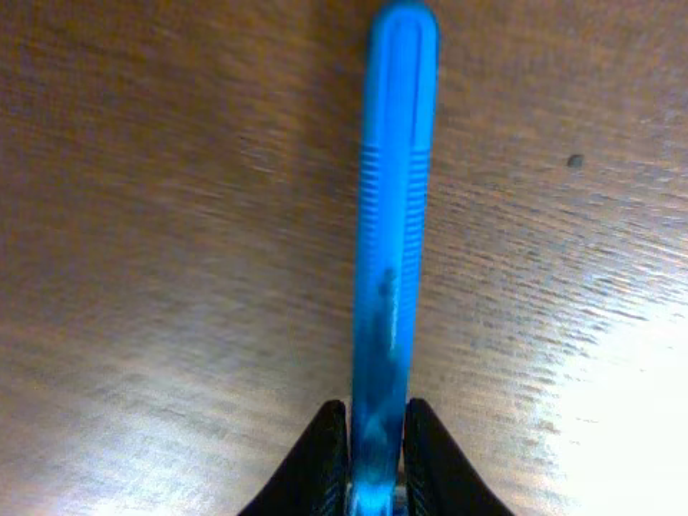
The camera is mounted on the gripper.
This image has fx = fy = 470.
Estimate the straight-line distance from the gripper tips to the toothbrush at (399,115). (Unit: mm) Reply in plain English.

Measured at the fingertips, my distance to the toothbrush at (399,115) is 61 millimeters.

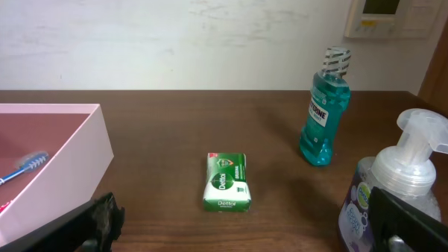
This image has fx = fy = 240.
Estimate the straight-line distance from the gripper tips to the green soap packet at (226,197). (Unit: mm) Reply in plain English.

Measured at the fingertips, my distance to the green soap packet at (226,197) is 200 millimeters.

